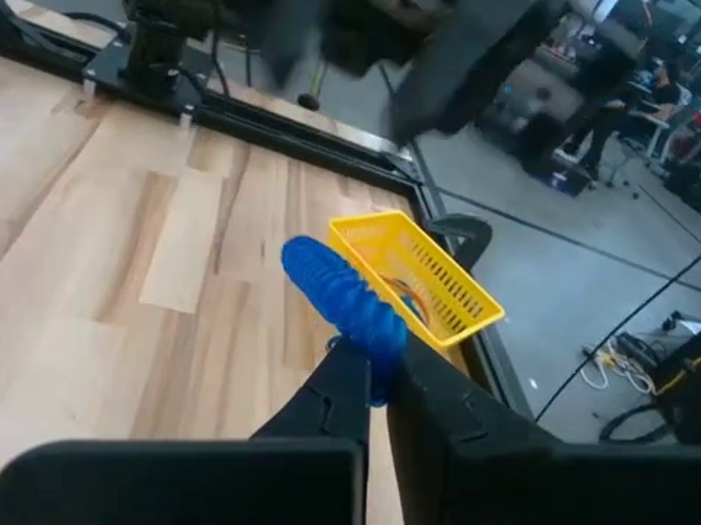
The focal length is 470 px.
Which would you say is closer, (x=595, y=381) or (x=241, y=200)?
(x=241, y=200)

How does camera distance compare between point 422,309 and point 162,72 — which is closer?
point 422,309

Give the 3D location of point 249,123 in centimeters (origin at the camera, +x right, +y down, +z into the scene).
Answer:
(-13.0, -17.7, 59.9)

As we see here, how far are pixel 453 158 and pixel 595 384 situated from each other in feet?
6.66

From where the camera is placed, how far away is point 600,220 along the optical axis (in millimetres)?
3986

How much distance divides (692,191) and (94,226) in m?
6.32

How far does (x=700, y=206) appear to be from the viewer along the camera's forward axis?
5.25m

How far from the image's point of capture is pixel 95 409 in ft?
0.89

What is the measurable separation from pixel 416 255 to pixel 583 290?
2657mm

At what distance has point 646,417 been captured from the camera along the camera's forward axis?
6.483ft

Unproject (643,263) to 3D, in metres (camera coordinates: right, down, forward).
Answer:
(2.212, 0.006, 3.623)

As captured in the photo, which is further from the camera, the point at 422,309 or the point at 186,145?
the point at 186,145

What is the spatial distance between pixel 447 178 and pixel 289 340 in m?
3.01

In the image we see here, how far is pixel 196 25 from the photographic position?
518 mm

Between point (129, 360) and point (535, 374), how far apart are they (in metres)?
1.94

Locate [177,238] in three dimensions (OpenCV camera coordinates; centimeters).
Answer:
(-15.1, -2.1, 40.8)

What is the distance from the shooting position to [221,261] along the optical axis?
0.41m

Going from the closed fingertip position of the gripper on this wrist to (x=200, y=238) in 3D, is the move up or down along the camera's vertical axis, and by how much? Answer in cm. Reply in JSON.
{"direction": "up", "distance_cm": 4.1}

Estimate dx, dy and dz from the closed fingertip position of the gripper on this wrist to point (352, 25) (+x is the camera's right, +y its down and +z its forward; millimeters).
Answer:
(-7, -109, 70)

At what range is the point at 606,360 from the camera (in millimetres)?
2279

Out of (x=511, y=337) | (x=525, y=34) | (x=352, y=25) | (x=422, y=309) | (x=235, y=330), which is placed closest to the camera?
(x=525, y=34)

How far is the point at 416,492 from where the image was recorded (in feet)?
0.25

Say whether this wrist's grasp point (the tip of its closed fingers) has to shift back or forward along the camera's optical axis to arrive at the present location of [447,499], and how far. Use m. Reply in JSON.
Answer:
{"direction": "back", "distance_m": 0.047}

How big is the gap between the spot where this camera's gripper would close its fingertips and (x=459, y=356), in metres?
0.36

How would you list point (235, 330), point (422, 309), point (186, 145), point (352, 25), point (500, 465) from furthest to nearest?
1. point (186, 145)
2. point (422, 309)
3. point (235, 330)
4. point (352, 25)
5. point (500, 465)

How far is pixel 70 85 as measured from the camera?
516 millimetres

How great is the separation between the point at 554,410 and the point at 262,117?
1.70 m
